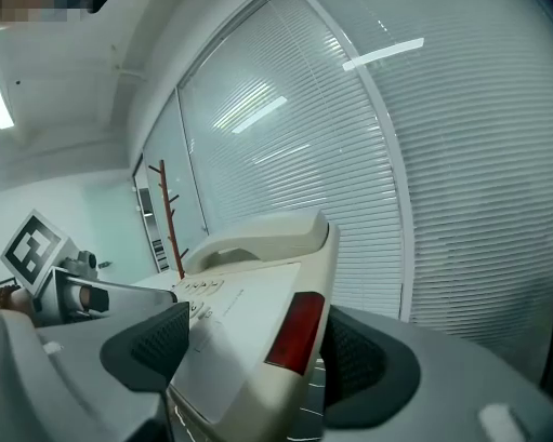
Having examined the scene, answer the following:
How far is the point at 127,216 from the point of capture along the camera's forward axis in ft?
7.44

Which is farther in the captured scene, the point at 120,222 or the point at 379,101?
the point at 120,222

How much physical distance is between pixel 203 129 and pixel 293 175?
0.77m

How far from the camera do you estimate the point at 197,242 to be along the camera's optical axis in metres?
1.30

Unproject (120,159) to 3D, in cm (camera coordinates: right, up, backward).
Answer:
(-294.2, 125.0, -223.2)

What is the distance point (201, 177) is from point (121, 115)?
304.7 centimetres

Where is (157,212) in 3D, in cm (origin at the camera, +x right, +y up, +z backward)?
(-153.5, 12.9, -179.6)

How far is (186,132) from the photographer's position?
1.11m

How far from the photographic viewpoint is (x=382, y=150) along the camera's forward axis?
1.700 ft

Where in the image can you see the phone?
[235,323]

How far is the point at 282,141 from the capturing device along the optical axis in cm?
71.8

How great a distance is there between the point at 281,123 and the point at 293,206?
39.0 cm

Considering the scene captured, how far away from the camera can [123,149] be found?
7.483ft

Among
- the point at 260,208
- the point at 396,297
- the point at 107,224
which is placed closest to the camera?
the point at 396,297

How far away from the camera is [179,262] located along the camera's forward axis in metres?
1.07

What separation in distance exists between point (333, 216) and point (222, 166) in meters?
0.71

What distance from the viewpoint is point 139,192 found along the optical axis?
2.47 metres

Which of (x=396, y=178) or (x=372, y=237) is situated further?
(x=372, y=237)
